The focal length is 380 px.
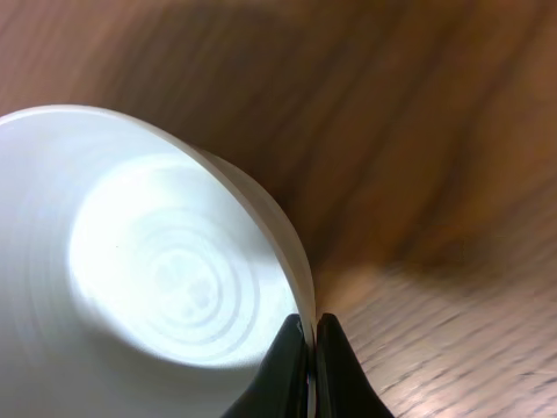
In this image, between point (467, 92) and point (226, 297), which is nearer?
point (467, 92)

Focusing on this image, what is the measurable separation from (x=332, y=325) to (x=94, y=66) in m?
0.151

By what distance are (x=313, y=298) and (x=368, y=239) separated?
27 millimetres

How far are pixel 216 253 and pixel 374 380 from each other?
0.226 ft

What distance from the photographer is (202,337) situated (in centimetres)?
14.1

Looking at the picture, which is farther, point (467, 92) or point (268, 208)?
point (268, 208)

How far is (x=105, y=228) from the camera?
14.5 cm

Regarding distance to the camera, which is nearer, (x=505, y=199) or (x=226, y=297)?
(x=505, y=199)

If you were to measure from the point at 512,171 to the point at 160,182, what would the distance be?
113 millimetres

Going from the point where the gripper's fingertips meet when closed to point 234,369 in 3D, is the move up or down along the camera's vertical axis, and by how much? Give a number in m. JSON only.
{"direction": "down", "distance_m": 0.024}

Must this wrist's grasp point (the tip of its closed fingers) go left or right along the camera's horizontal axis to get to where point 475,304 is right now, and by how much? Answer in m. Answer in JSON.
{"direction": "right", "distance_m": 0.052}

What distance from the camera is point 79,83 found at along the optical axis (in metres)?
0.172

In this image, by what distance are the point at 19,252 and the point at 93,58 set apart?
8.6cm

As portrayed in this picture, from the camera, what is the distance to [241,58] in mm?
134

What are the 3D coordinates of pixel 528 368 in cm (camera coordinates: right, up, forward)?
(7.2, -4.6, 10.2)

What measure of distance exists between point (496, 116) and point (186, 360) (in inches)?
5.27

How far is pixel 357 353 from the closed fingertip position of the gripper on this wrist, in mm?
40

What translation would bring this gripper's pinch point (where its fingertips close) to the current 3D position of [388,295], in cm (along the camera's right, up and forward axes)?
(2.8, 0.6, 2.5)

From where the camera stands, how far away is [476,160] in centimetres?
10.4

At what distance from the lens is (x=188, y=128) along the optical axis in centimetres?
14.8

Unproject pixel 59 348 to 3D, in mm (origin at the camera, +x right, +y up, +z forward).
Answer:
(-78, -50, 141)

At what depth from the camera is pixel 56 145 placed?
0.122 meters

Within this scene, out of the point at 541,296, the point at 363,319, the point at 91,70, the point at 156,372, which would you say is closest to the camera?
the point at 541,296

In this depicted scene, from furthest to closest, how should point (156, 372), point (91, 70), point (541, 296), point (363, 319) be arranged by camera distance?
point (91, 70), point (156, 372), point (363, 319), point (541, 296)

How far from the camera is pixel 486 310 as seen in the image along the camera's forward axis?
107 mm

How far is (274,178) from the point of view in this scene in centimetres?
13.3

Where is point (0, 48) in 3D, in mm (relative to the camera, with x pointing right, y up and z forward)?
(-135, 78, 193)
